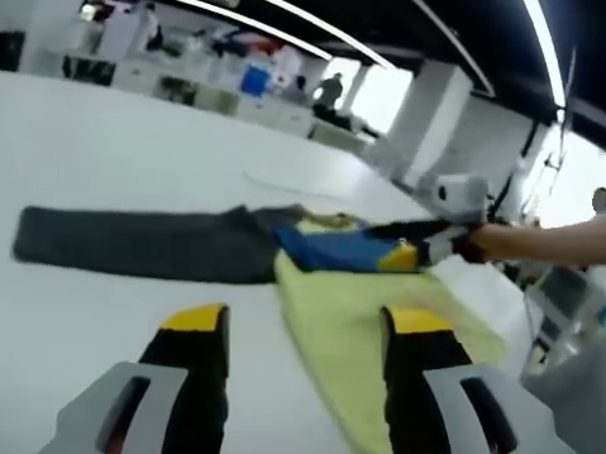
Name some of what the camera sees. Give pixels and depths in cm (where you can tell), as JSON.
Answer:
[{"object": "blue sleeve", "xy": [330, 248], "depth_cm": 41.8}, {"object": "white table", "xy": [27, 138]}, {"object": "dark grey sleeve", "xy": [133, 240], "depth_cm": 25.7}]

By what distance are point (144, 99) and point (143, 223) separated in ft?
2.480

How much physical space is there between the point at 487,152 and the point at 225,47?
565.2 cm

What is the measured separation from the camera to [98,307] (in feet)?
0.566

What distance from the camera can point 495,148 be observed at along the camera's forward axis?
146.44 inches

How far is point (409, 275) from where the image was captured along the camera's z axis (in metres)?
0.451

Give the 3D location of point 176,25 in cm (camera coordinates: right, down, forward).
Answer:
(-284.8, -433.2, 419.9)

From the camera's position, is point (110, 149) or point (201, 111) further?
point (201, 111)

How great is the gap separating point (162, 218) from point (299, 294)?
0.196 meters

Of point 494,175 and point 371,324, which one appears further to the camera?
point 494,175

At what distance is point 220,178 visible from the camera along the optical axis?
48.4 cm

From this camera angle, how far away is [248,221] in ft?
1.256

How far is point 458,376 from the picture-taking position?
6.0cm

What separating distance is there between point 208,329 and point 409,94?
197.87 inches

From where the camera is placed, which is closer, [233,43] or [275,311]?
[275,311]

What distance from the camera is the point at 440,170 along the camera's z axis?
14.885 feet

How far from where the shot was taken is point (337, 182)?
79.8 cm

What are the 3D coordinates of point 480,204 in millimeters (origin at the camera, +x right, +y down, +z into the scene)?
(241, -24, 308)
